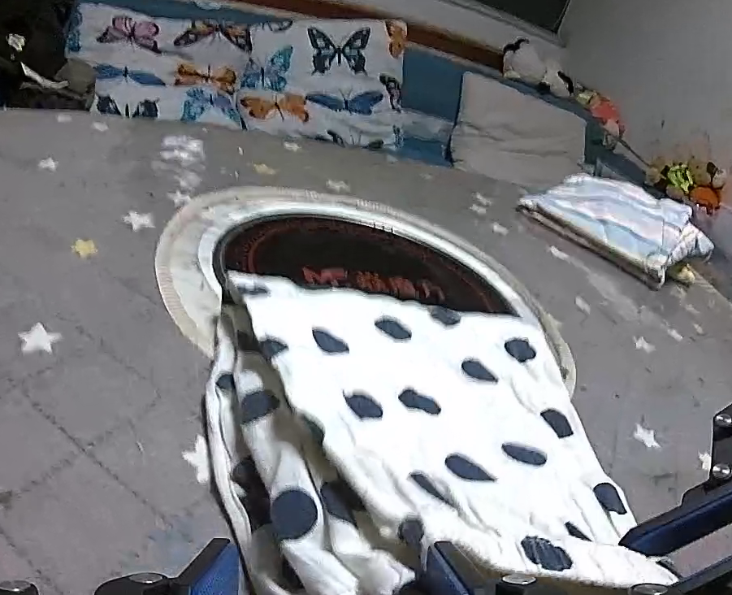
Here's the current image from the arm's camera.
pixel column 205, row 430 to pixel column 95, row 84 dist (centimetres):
171.0
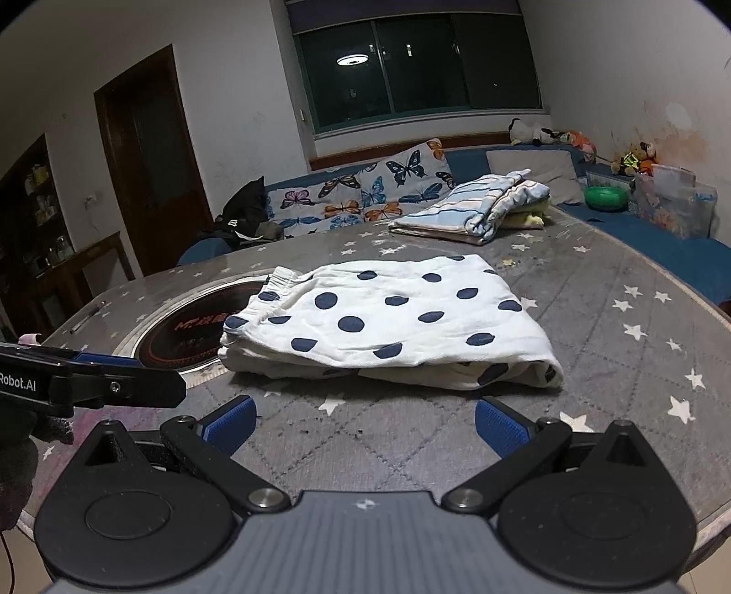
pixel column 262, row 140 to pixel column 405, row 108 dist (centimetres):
127.4
